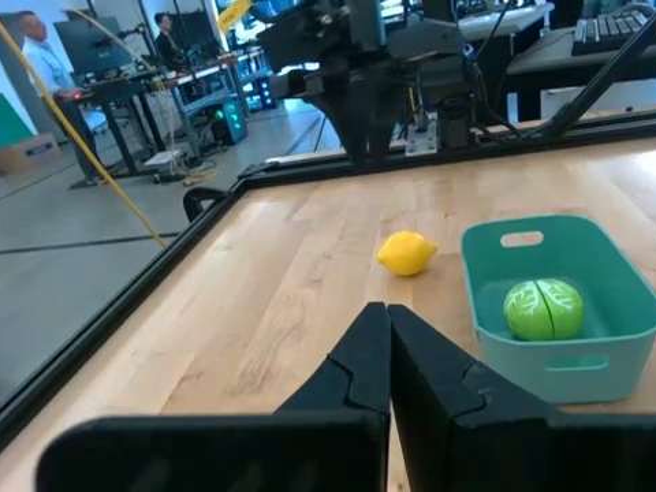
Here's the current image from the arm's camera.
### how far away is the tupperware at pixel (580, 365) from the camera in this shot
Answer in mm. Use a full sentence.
The tupperware at pixel (580, 365) appears at a camera distance of 249 millimeters.

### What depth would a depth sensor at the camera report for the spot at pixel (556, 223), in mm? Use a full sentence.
The range from the camera to the spot at pixel (556, 223) is 346 millimeters.

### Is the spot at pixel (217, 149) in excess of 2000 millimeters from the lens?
Yes

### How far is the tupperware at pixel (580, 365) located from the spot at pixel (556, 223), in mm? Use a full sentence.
Measured in 3D, the distance from the tupperware at pixel (580, 365) to the spot at pixel (556, 223) is 136 millimeters.

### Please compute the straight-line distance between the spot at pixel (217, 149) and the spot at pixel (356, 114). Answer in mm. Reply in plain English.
Straight-line distance, the spot at pixel (217, 149) to the spot at pixel (356, 114): 4123 millimeters.

